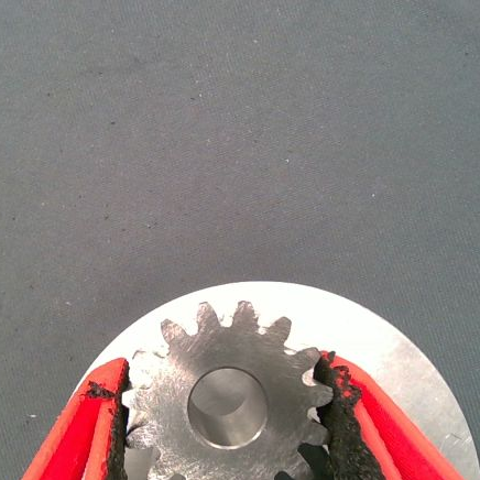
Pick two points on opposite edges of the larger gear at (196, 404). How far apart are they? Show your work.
Actual size ≈ 3.5 cm
Edge pixels: (127, 396), (309, 418)
Size in pixels = √((309 − 127)² + (418 − 396)²) = 183 px
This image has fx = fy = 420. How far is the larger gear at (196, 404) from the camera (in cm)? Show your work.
Distance = focal length × actual size / size in pixels = 420 × 3.5 / 183 = 8.0 cm
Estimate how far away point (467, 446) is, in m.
0.13
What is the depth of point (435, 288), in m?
0.14
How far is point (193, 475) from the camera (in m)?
0.08
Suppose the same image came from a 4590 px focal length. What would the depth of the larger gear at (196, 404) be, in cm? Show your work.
Distance = focal length × actual size / size in pixels = 4590 × 3.5 / 183 = 87.8 cm
